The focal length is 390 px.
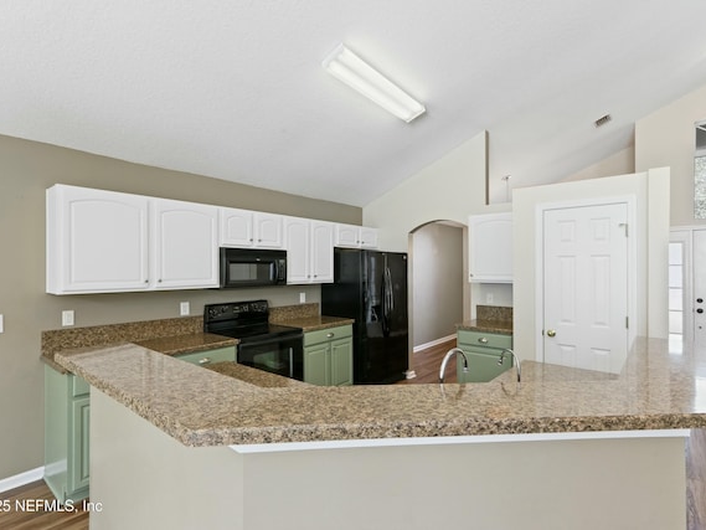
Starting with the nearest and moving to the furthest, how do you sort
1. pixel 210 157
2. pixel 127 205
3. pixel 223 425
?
1. pixel 223 425
2. pixel 127 205
3. pixel 210 157

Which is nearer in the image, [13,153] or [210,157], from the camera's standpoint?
[13,153]

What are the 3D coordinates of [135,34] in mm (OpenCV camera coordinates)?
(-1169, -1245, 2112)

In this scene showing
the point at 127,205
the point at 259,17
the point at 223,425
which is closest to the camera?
the point at 223,425

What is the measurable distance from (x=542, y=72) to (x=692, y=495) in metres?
3.28

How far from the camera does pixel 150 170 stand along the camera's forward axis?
328 cm

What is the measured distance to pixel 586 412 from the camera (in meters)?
0.89

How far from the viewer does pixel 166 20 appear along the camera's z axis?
2.08m

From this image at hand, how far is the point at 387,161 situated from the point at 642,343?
10.3 feet

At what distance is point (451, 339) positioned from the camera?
7.61 meters

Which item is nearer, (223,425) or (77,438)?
(223,425)

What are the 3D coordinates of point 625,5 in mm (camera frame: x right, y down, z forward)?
(1939, -1840, 2691)

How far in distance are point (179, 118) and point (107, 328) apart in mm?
1681

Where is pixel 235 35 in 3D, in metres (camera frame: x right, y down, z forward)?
(-0.69, -1.34, 2.28)

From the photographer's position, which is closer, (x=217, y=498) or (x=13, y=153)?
(x=217, y=498)

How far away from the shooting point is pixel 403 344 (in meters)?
4.90

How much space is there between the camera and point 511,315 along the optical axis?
13.6 ft

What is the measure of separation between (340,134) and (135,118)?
1662mm

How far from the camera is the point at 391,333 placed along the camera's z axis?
4.68 m

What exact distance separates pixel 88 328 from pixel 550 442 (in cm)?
314

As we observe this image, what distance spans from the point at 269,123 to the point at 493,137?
8.72 feet

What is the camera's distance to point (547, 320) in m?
3.23

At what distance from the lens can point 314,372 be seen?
3.90m
